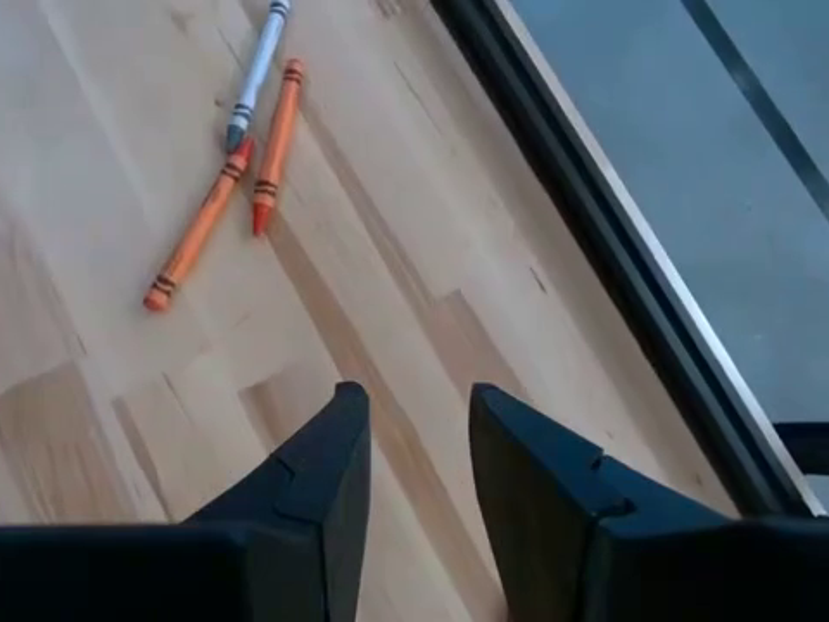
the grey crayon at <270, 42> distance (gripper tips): 9.2 inches
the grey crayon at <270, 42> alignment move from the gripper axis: 2.5 inches to the left, 3.3 inches up
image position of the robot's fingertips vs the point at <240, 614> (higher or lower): higher
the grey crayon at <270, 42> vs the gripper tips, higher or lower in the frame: higher
